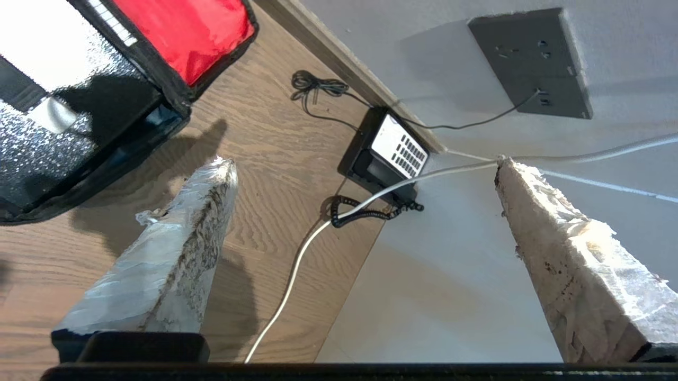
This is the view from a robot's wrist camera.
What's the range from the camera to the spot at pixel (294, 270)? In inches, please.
28.8 inches.
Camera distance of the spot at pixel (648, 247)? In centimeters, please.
51.6 centimeters.
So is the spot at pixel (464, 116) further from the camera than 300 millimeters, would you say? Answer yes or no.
Yes.
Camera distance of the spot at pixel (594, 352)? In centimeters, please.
7.4 centimeters.
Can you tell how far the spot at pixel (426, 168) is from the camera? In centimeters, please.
84.8 centimeters.
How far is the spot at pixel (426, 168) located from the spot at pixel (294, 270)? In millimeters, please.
405 millimeters.
